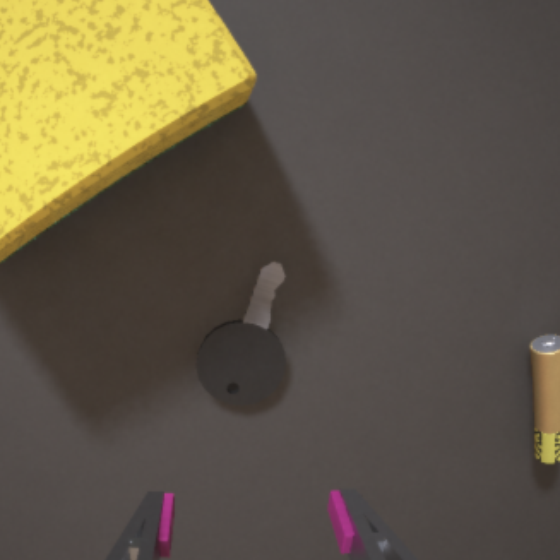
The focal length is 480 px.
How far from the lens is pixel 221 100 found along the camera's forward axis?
101 mm

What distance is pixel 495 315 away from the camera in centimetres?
15.7

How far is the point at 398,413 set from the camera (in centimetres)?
16.0

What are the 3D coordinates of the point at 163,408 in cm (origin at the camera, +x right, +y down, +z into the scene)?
(-3.7, 4.2, 14.9)

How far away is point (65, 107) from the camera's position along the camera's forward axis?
9.5 centimetres

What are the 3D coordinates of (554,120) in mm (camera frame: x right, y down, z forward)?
(97, -56, 145)

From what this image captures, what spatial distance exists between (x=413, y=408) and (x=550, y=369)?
52 millimetres

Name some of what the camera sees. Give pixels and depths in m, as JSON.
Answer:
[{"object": "sponge", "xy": [50, 91], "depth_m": 0.093}, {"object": "key", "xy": [245, 348], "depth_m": 0.145}, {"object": "battery", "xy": [550, 398], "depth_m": 0.153}]

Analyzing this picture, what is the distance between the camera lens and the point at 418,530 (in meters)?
0.175

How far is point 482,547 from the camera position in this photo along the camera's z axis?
7.23 inches

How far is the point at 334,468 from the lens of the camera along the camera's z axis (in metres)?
0.162

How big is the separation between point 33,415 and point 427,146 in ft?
0.513

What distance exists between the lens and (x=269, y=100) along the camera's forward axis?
133mm
